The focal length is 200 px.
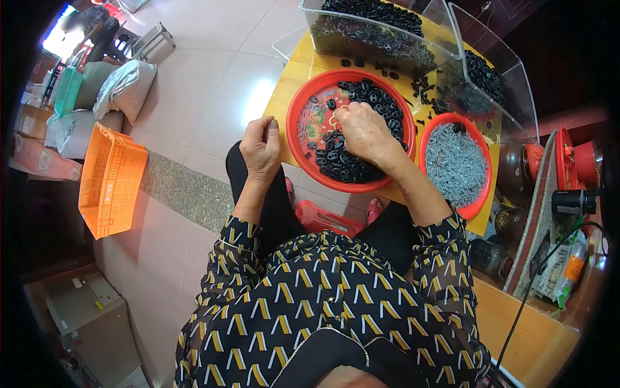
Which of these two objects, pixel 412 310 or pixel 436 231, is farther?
pixel 436 231

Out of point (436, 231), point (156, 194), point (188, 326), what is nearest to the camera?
point (188, 326)

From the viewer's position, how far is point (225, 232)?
316 millimetres

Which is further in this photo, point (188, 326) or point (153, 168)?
point (153, 168)

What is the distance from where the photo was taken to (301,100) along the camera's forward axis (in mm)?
345

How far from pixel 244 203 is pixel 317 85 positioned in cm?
26.2

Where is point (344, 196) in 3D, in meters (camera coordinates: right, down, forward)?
(0.143, 0.018, 0.907)

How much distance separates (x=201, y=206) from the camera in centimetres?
88.4

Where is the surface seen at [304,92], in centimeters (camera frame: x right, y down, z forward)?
(-1.6, -18.8, 34.3)

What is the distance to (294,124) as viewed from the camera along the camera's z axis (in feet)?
1.137

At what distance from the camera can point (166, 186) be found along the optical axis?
906 millimetres

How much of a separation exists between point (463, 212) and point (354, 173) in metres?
0.279

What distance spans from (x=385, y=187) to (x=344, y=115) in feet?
0.496

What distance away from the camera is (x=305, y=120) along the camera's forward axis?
14.26 inches

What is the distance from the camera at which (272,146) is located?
0.314 m

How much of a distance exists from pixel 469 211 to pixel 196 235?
112.2 centimetres

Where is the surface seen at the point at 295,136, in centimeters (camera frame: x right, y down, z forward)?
(-3.2, -10.2, 35.2)

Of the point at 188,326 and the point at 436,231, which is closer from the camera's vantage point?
the point at 188,326

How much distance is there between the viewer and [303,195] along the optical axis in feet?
2.887

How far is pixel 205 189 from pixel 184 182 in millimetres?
156

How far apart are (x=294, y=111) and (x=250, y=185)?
15.5 centimetres

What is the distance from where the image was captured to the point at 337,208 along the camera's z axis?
890 mm

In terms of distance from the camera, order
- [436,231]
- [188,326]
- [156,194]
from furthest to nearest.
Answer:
[156,194]
[436,231]
[188,326]
